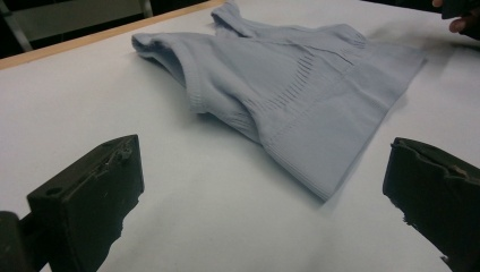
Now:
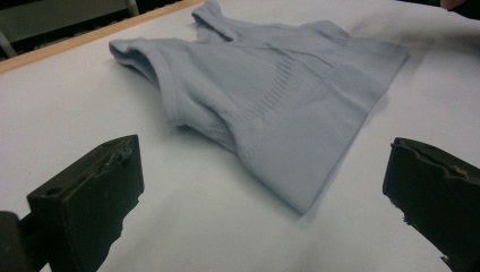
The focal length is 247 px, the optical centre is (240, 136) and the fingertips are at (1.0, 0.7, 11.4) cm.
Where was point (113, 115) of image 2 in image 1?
[134, 103]
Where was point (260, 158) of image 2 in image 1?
[283, 145]
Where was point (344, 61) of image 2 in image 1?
[363, 61]
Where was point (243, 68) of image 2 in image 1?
[265, 62]
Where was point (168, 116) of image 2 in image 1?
[191, 102]
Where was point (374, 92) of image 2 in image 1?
[393, 91]
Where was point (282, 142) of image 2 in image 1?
[303, 132]
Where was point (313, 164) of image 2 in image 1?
[334, 154]
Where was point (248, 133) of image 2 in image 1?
[271, 121]
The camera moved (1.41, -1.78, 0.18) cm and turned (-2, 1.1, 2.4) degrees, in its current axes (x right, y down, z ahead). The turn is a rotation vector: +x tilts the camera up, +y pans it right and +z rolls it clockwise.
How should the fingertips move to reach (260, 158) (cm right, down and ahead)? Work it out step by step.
Same point in image 1: (283, 145)
Lens distortion: small
Without the rotation = (283, 145) rotated by (2, -1.1, -2.4) degrees = (278, 135)
Disparity in y = 135 - 158 = -23 px
Pixels from centre = 135 - 136 = -1 px
Depth = (focal length * move down - pixels from centre * move ahead) / disparity = (247 * (-1.78) - (-1) * 0.18) / (-23) = (-439.66 - (-0.18)) / (-23) = -439.48 / (-23) = 19.1 cm
Right of the camera = (x - centre x) * depth / focal length = (260 - 240) * 19.1 / 247 = 1.5 cm
Down from the camera = (y - centre y) * depth / focal length = (158 - 136) * 19.1 / 247 = 1.7 cm
Offset = (right, down, depth) - fingertips = (1.5, 1.7, 19.1) - (1.0, 0.7, 11.4) = (0.5, 1.0, 7.7) cm
Would closing now pinch that exact spot? no
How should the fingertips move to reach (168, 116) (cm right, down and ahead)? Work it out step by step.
Same point in image 1: (191, 102)
Lens distortion: small
Without the rotation = (191, 102) rotated by (2, -1.1, -2.4) degrees = (184, 95)
Disparity in y = 95 - 116 = -21 px
Pixels from centre = 95 - 136 = -41 px
Depth = (focal length * move down - pixels from centre * move ahead) / disparity = (247 * (-1.78) - (-41) * 0.18) / (-21) = (-439.66 - (-7.38)) / (-21) = -432.28 / (-21) = 20.6 cm
Right of the camera = (x - centre x) * depth / focal length = (168 - 240) * 20.6 / 247 = -6.0 cm
Down from the camera = (y - centre y) * depth / focal length = (116 - 136) * 20.6 / 247 = -1.7 cm
Offset = (right, down, depth) - fingertips = (-6.0, -1.7, 20.6) - (1.0, 0.7, 11.4) = (-7.0, -2.4, 9.2) cm
Would closing now pinch that exact spot? no
